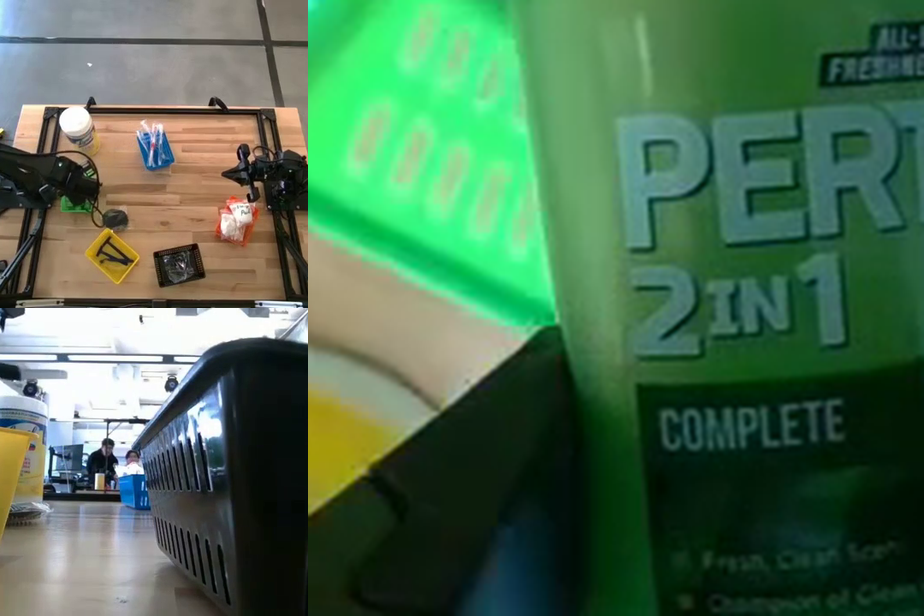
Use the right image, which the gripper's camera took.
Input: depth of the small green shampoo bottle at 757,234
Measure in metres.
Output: Roughly 0.08 m.
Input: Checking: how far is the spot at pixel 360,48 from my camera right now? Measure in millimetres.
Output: The camera is 177 mm from the spot at pixel 360,48.
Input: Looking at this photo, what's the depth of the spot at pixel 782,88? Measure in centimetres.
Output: I'd estimate 8 cm.
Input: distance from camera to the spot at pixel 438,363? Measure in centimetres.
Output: 28 cm.
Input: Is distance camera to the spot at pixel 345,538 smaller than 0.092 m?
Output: Yep.
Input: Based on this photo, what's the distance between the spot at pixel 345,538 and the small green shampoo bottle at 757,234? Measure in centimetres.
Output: The distance is about 3 cm.
